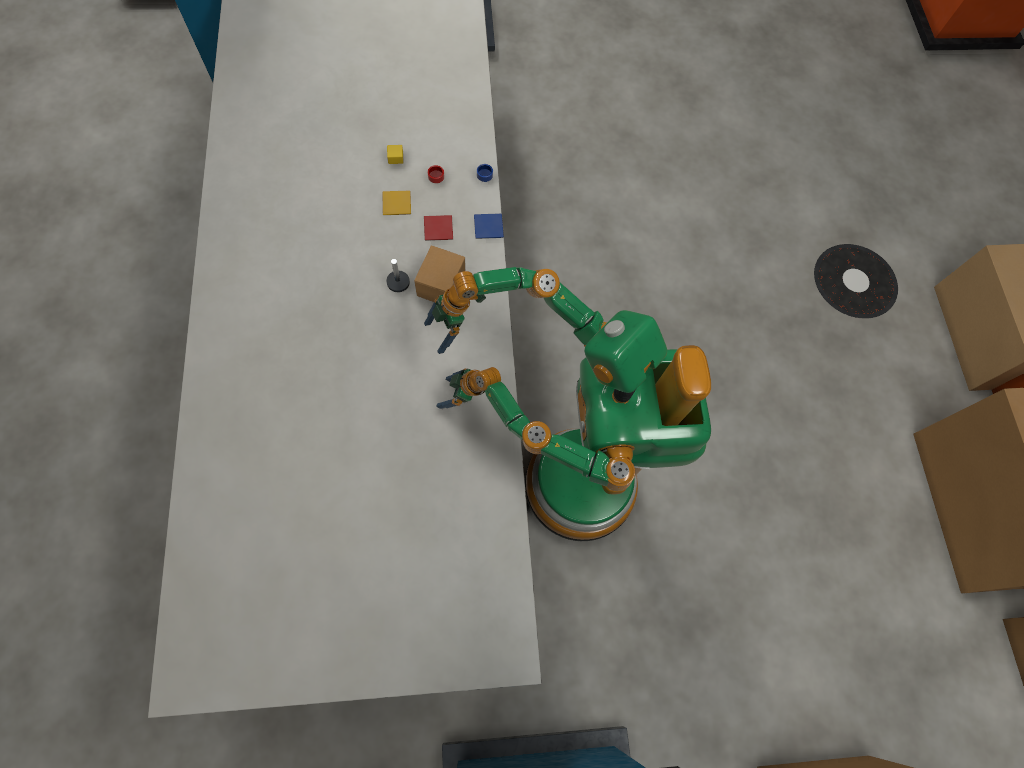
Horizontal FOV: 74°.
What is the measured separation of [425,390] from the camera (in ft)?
6.486

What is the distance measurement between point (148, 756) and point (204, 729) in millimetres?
185

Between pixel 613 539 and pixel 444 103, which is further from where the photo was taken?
pixel 613 539

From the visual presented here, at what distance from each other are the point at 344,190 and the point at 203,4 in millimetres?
1155

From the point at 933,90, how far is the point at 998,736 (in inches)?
117.43

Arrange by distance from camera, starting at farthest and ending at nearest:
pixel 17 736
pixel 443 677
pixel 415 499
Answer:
pixel 17 736 > pixel 415 499 > pixel 443 677

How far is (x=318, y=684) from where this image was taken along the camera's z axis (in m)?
1.683

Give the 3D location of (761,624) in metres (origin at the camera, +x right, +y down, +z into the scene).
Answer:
(0.912, 0.879, 2.502)

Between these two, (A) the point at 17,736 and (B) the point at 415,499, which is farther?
(A) the point at 17,736

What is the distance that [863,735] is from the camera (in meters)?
2.384

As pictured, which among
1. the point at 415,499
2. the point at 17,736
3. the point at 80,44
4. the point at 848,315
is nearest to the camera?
the point at 415,499

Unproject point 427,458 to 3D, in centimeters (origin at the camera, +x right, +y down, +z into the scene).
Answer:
(-23.5, 20.7, 190.4)

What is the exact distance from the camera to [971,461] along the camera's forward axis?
2.490 metres

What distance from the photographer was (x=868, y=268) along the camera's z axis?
308.6cm

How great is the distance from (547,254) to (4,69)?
2727 millimetres

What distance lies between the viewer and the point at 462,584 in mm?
1787

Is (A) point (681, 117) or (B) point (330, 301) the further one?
(A) point (681, 117)

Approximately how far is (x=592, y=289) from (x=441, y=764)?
1.908 m

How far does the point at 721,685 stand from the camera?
7.938 ft

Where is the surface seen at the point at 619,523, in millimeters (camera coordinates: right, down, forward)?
(393, 510, 2503)

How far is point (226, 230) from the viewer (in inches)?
84.05

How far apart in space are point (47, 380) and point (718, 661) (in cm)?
277.0

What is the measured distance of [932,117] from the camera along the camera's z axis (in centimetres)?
343.2
